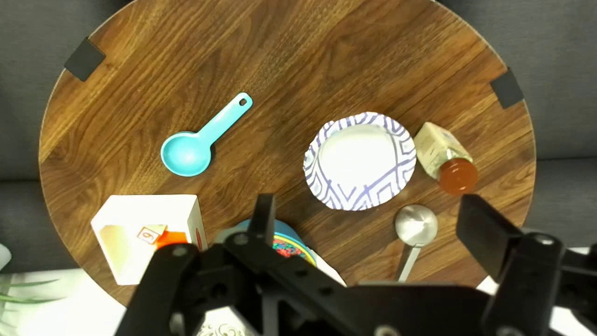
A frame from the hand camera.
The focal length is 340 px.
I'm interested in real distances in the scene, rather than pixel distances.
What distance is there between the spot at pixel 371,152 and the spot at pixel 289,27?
About 19.7 cm apart.
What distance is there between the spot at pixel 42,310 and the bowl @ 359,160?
About 139.8 cm apart.
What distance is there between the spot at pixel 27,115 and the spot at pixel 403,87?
About 128.0 cm apart.
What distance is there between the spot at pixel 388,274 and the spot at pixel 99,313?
About 115.7 cm apart.
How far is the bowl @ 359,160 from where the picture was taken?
Depth: 48.5 cm.
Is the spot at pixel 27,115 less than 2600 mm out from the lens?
Yes
